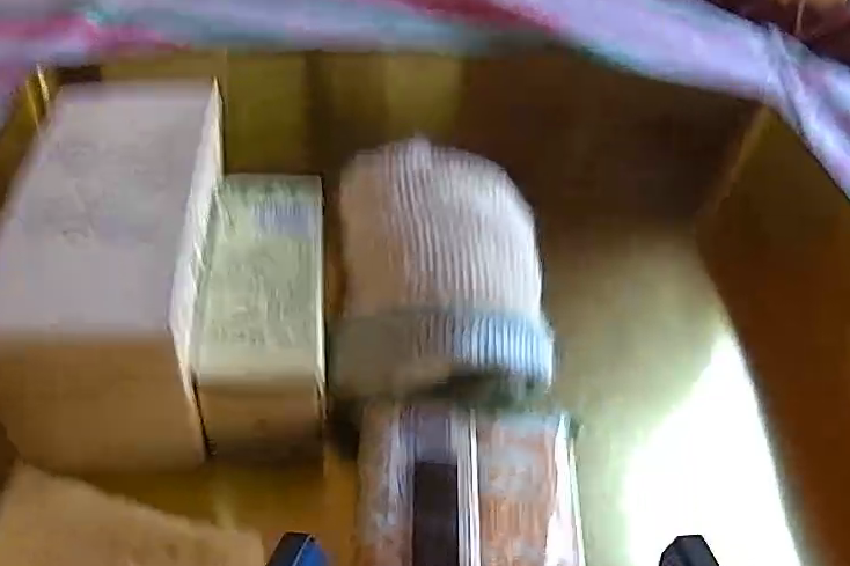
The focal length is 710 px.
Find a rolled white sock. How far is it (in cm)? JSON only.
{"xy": [439, 279], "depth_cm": 17.1}
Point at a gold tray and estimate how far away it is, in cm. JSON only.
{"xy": [844, 360], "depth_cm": 22.9}
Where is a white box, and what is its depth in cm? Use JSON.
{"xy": [97, 291], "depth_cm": 13.1}
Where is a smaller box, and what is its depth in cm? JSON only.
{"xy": [259, 314], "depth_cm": 16.2}
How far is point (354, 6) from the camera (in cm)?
33.1
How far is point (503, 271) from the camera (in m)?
0.178
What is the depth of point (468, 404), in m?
0.170
